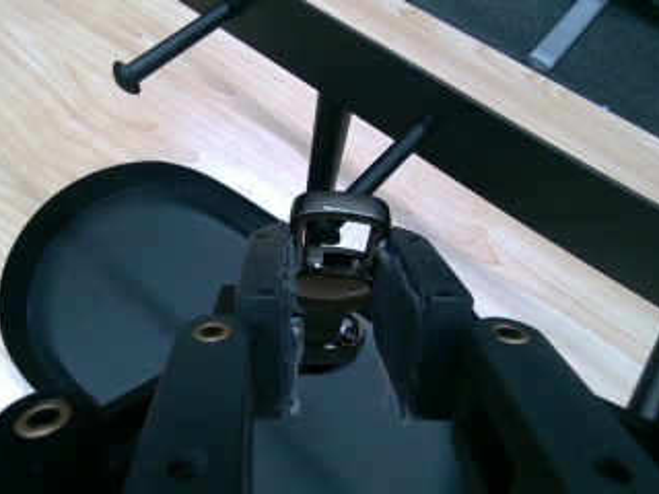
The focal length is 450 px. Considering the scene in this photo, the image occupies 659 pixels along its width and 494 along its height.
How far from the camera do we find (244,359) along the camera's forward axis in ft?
0.215

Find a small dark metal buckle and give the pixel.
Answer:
[336,241]

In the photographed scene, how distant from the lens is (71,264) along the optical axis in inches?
10.71

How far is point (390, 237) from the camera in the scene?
10.2 cm

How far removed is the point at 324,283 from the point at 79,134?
293 mm

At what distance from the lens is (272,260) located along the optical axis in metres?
0.088

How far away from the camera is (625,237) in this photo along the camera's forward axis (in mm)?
99

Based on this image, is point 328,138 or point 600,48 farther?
point 600,48

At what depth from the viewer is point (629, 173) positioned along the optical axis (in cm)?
35.5

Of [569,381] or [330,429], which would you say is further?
[330,429]

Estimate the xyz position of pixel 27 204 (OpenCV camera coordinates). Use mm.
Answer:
(-203, -29, 287)

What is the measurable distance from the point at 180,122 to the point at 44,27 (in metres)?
0.150

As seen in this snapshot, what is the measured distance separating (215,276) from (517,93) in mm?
283

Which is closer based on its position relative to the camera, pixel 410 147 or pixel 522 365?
pixel 522 365

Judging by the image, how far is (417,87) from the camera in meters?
0.107

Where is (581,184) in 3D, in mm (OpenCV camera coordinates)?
(53, -13, 97)

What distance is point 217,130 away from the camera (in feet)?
1.067

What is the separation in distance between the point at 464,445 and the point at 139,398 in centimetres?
5.2
